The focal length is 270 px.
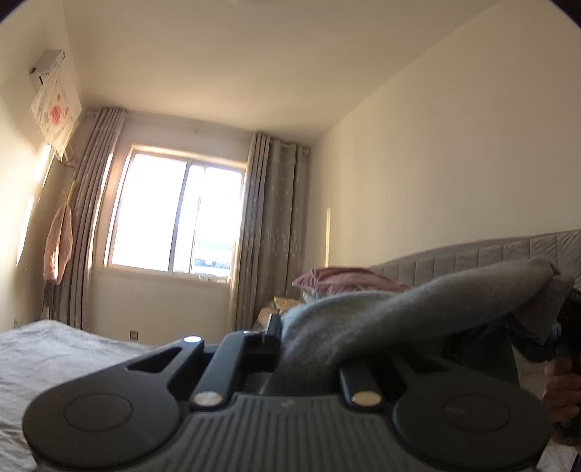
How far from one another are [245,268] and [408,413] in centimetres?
255.1

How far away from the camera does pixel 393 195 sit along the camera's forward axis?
5.593 ft

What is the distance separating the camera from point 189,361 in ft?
0.252

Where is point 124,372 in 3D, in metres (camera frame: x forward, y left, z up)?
(0.063, 0.047, -0.034)

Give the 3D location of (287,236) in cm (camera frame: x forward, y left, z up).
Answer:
(284.1, -0.3, 19.6)

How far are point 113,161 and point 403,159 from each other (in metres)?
2.728

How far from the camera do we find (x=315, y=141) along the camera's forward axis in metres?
2.958

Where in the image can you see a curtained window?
(174, 225)

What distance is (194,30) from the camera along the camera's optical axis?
4.942 feet

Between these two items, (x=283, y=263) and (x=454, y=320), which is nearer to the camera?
(x=454, y=320)

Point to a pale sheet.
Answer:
[55, 359]

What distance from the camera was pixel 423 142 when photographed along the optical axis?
1.445 metres

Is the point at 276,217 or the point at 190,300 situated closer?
the point at 190,300

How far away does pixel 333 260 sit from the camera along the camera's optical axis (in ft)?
7.696

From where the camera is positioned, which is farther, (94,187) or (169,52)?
(94,187)

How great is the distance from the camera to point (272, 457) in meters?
0.042

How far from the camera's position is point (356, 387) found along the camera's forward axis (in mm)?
64

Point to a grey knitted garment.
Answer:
(399, 316)

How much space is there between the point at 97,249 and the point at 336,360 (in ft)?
9.226

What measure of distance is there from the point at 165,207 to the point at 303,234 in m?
1.489
